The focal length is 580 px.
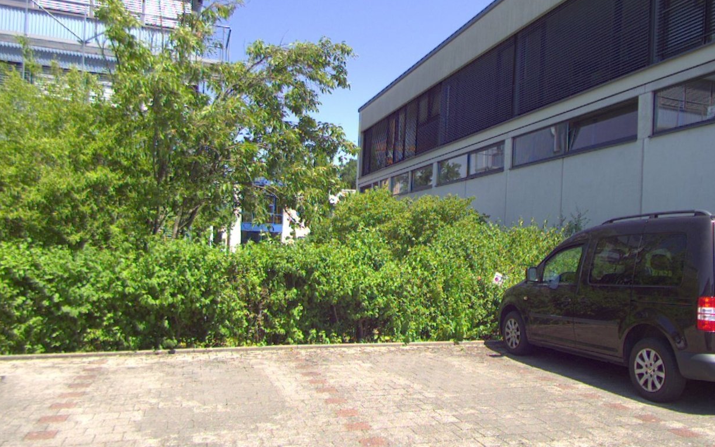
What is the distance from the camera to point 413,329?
8785 mm

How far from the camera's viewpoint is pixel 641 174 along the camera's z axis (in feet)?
40.1

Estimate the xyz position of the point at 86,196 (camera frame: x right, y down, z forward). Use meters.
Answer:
(-3.85, -0.36, 8.44)

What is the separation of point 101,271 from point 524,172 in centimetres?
1246

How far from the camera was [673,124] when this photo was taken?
38.0 ft

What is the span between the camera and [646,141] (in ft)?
39.8

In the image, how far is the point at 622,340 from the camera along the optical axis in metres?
5.96

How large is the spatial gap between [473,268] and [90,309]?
19.1 feet

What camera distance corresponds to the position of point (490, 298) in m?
9.53

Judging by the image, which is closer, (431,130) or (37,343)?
(37,343)

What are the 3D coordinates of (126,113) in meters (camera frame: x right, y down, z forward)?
(-3.71, -1.70, 9.55)

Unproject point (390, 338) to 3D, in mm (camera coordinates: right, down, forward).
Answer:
(494, 1646, 8470)

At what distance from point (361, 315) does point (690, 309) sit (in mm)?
4964

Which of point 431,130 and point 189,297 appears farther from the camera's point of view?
point 431,130

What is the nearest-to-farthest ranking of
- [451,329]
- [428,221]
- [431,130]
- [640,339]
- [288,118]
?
[640,339] < [451,329] < [288,118] < [428,221] < [431,130]

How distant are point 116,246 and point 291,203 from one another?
12.4 feet

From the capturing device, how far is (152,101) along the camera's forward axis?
8.49 metres

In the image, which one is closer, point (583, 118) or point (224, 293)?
point (224, 293)

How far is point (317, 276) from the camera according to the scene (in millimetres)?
8343

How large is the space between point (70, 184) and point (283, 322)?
3.44 meters

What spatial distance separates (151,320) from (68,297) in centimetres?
106

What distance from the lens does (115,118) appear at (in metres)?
8.81

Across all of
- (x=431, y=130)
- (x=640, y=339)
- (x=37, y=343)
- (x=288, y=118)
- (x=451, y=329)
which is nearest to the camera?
(x=640, y=339)
